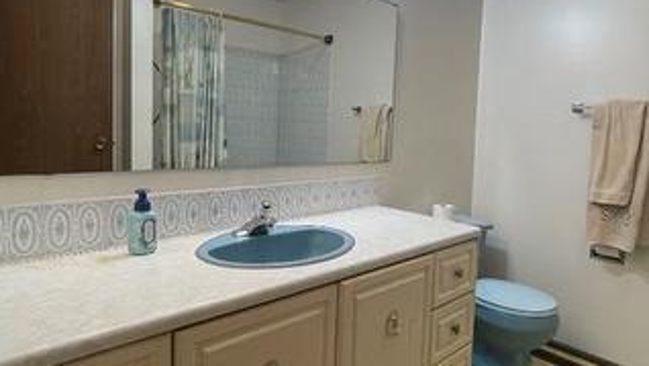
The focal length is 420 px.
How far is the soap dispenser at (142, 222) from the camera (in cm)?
120.4
